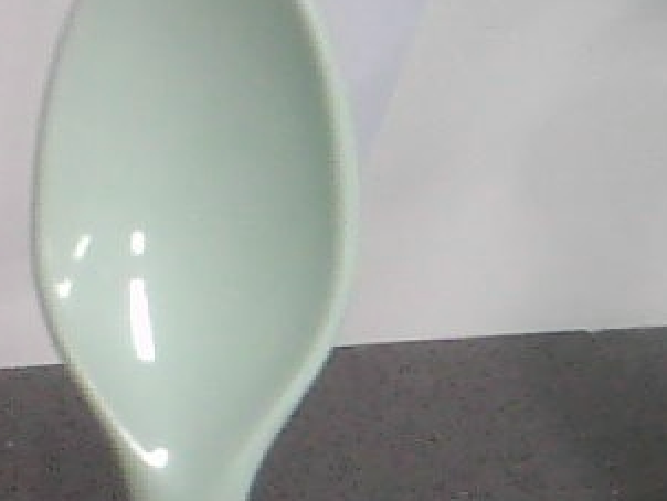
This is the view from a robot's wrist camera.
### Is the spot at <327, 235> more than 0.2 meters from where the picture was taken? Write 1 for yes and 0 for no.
0

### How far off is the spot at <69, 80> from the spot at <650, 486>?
~0.684 meters

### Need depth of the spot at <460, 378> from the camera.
Around 0.787 meters.

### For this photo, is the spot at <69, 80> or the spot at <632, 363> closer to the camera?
the spot at <69, 80>

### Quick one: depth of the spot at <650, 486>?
I'd say 0.748 meters.

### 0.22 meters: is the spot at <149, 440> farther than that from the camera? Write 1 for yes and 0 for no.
0

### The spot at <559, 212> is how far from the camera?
Roughly 0.774 meters.

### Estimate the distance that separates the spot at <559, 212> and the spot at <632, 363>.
My estimate is 0.152 meters.

